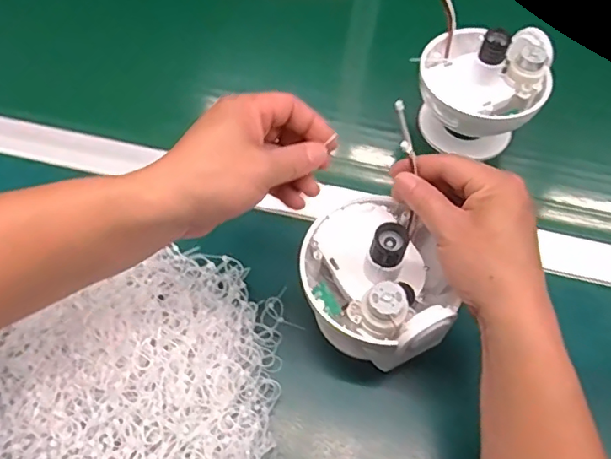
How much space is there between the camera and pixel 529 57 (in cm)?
47.7

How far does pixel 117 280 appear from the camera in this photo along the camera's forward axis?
433 millimetres

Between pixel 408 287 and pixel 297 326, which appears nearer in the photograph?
pixel 408 287

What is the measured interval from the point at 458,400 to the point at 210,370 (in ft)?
0.609

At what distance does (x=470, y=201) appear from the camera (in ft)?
1.168

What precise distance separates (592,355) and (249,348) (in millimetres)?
281

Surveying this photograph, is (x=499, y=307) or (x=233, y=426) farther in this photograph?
(x=233, y=426)

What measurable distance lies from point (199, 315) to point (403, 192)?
0.181 m

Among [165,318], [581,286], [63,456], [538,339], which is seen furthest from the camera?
[581,286]

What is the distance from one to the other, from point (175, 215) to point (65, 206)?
0.062 m

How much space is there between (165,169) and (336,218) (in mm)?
140

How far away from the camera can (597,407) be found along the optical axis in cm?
43.0

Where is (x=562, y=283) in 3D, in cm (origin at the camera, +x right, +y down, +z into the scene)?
(23.0, 4.8, 48.1)

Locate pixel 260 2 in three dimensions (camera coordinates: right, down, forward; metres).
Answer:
(-0.069, -0.353, 0.835)

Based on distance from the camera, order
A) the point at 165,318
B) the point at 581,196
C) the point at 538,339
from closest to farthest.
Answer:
1. the point at 538,339
2. the point at 165,318
3. the point at 581,196

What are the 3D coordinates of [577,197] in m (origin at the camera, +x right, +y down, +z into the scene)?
(0.268, -0.032, 0.529)

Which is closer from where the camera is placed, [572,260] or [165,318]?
[165,318]

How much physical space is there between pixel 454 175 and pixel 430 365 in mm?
152

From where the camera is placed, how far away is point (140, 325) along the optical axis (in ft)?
1.313

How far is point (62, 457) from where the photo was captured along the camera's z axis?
36.3 cm

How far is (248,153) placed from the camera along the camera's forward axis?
33.6 cm

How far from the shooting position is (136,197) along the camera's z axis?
31.6cm

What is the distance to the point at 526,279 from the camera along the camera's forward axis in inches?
12.83
